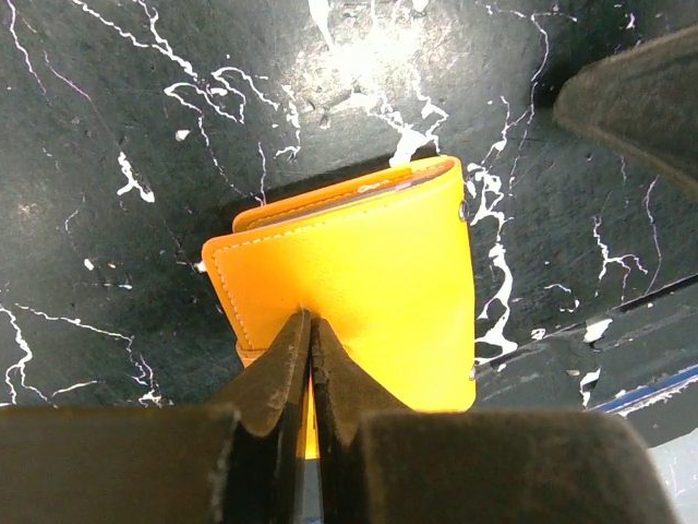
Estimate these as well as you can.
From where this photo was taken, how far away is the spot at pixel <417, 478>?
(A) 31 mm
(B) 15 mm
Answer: A
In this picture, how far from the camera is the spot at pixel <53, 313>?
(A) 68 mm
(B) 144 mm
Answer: B
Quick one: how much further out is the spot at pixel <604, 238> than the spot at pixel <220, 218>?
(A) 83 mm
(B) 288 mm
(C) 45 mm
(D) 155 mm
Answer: C
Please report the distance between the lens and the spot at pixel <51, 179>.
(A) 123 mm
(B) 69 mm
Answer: A
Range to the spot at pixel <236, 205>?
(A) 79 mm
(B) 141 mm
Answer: B
